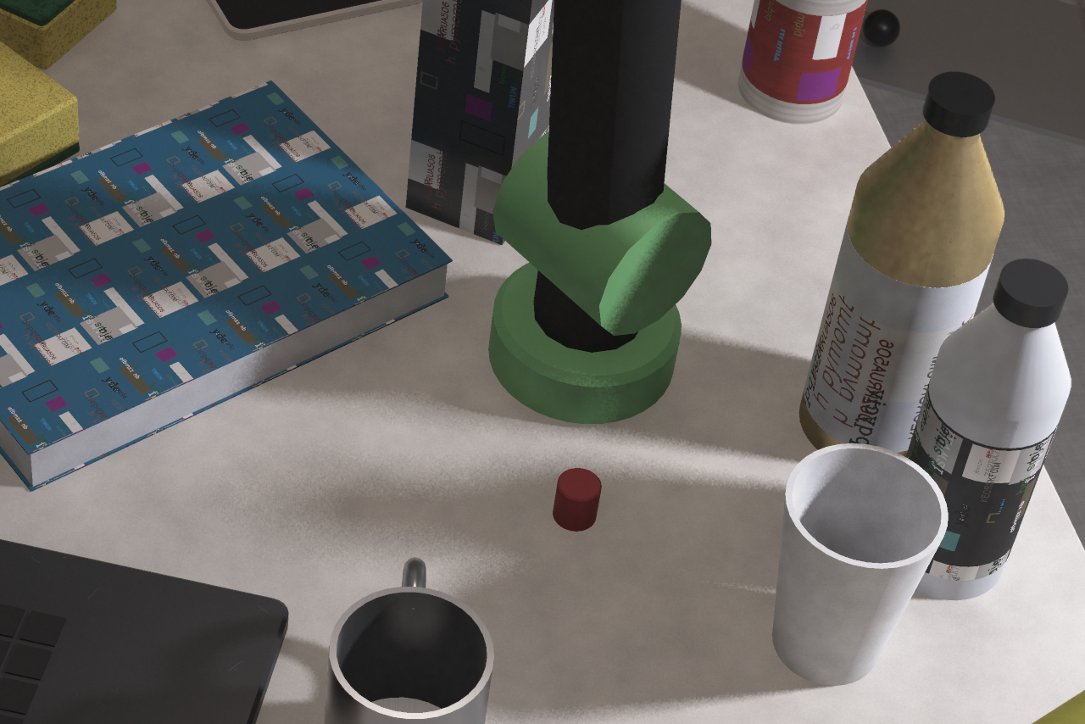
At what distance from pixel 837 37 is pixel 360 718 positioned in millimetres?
542

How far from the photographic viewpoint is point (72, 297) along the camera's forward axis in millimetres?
1220

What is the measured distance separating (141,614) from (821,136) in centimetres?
51.4

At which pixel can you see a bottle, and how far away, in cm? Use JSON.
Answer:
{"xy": [992, 425], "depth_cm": 108.9}

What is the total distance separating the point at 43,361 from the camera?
1.19m

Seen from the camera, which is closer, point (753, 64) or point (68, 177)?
point (68, 177)

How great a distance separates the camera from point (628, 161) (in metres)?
1.12

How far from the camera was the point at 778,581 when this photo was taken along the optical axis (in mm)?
1116

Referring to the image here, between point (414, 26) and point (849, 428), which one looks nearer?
point (849, 428)

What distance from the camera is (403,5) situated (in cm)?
144.7

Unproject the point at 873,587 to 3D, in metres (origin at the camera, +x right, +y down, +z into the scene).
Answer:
(0.144, 0.098, 1.067)

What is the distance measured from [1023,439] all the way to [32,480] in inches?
18.13

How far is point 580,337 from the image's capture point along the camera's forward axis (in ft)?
3.98

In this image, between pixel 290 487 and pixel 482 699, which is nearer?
pixel 482 699

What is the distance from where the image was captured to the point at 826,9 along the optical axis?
1.35m

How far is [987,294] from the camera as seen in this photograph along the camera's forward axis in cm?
256.8

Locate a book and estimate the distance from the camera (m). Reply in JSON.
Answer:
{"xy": [189, 276], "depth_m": 1.238}

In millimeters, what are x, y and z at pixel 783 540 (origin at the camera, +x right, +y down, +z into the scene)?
(107, 79, 1092)

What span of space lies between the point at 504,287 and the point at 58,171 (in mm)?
244
